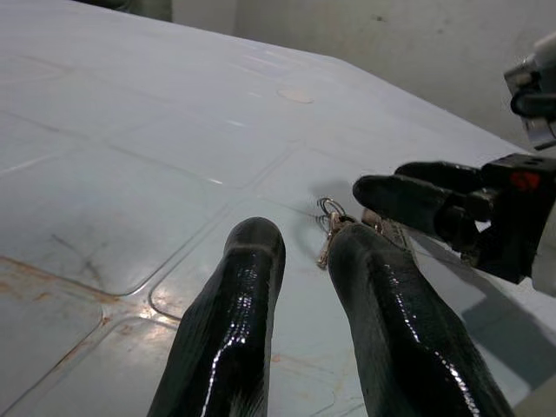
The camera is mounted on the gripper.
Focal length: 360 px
**how much deeper in the frame is the surface at (x=261, y=161) than the surface at (x=55, y=173)
Tell me briefly.**
Roughly 7.8 cm.

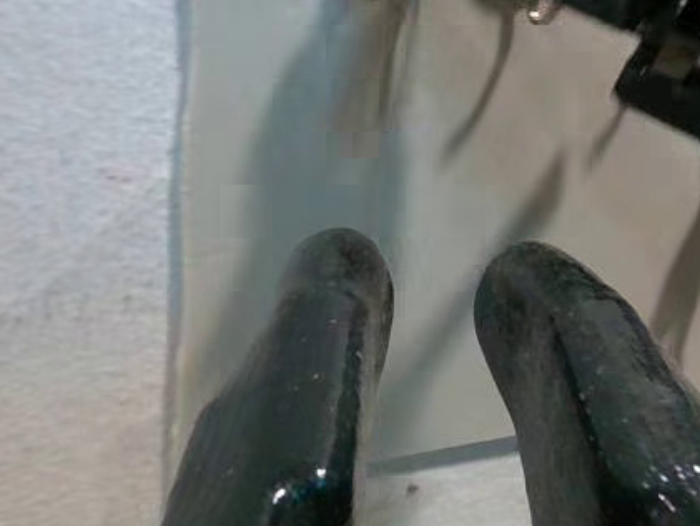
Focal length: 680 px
**how much deeper in the frame is the surface at (x=448, y=495) than the surface at (x=401, y=110)
Tell me briefly.**
Roughly 6.4 cm.

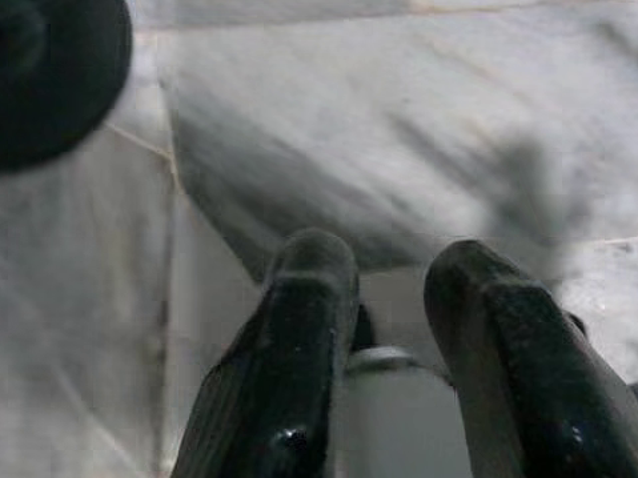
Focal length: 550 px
**how much deeper in the frame is the surface at (x=253, y=201) than the surface at (x=508, y=392)
Tell me briefly.**
Roughly 58.4 cm.

